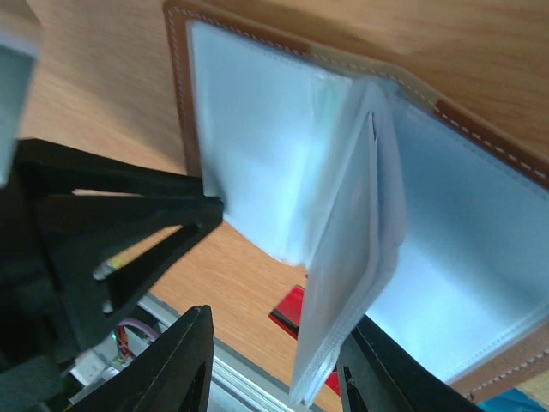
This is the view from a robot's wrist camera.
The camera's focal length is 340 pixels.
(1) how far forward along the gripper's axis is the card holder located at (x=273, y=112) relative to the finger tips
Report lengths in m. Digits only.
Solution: 0.049
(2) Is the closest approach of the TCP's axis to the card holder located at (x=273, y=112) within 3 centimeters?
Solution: No.
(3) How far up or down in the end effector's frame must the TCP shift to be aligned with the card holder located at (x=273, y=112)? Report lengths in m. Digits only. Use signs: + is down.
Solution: -0.049
